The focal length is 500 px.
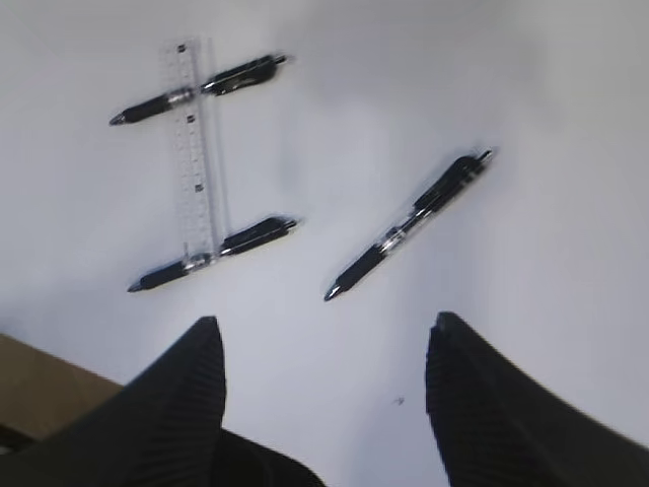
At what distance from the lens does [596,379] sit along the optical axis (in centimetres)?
30.5

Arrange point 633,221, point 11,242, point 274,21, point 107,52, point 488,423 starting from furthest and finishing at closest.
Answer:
point 11,242 > point 107,52 > point 274,21 > point 633,221 > point 488,423

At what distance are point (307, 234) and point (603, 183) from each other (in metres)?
0.19

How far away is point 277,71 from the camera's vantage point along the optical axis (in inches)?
13.65

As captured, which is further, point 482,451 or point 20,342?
point 20,342

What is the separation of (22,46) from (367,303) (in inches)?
13.51

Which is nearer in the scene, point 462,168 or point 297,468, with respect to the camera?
point 462,168

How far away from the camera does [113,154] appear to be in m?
0.39

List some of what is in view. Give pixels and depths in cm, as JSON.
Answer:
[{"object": "pens", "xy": [406, 224], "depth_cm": 32.4}, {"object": "ruler", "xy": [194, 153], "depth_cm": 36.9}]

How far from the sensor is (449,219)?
0.32 m

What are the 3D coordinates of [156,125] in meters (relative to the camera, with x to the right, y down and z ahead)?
(-0.127, -0.074, 0.375)

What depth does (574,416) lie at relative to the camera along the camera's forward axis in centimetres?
7.6

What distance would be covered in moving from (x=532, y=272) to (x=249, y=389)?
216mm

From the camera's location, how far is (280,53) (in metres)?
0.35

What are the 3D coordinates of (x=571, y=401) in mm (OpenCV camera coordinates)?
(151, 109, 310)

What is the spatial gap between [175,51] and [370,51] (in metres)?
0.14

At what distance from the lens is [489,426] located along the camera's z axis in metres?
0.08

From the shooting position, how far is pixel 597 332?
11.92 inches
